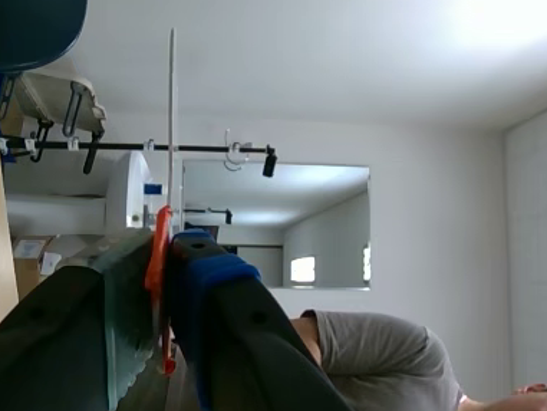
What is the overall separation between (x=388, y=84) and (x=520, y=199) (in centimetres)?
84.6

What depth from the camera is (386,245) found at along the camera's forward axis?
2.563m

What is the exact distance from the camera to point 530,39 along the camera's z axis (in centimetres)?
183.6

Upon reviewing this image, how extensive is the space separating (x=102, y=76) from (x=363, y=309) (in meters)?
1.469

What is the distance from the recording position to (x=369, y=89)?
7.304 feet

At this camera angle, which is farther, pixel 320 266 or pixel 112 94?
pixel 320 266

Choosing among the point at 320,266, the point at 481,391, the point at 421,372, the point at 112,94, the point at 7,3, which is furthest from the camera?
the point at 320,266

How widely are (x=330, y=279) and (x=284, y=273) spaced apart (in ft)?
0.934

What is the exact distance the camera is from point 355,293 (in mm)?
2531

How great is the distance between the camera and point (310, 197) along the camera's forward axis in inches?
113.16

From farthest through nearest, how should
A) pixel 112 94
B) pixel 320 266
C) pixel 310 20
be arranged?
pixel 320 266 > pixel 112 94 > pixel 310 20

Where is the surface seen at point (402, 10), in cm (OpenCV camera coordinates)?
(36.6, -55.6, 167.2)

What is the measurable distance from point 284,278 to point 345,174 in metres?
0.697

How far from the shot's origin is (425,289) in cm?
255.4

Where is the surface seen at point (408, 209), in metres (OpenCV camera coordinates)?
(0.599, 0.019, 2.588)

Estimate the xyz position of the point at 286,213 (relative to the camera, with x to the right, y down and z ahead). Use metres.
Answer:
(0.065, 0.045, 3.040)

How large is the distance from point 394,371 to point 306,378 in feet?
3.135

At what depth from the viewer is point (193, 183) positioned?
274.5cm

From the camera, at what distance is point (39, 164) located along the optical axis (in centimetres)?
227.6

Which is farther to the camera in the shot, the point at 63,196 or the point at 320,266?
the point at 320,266

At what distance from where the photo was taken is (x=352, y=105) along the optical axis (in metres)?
2.398

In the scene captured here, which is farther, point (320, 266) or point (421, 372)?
point (320, 266)

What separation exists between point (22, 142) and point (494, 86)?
170.3cm
